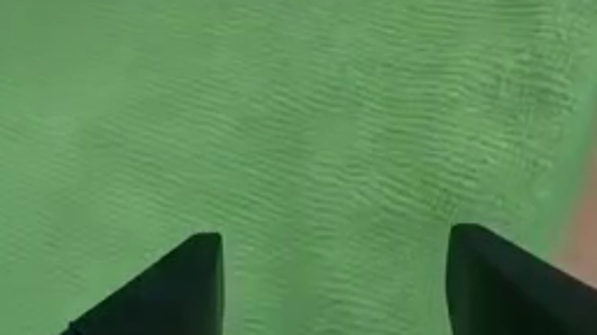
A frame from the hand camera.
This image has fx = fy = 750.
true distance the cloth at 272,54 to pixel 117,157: 0.046 m
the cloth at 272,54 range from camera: 0.185 m
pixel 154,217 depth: 0.180 m
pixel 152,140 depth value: 0.185 m
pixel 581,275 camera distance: 0.167 m
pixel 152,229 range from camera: 0.180 m
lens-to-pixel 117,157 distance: 0.186 m
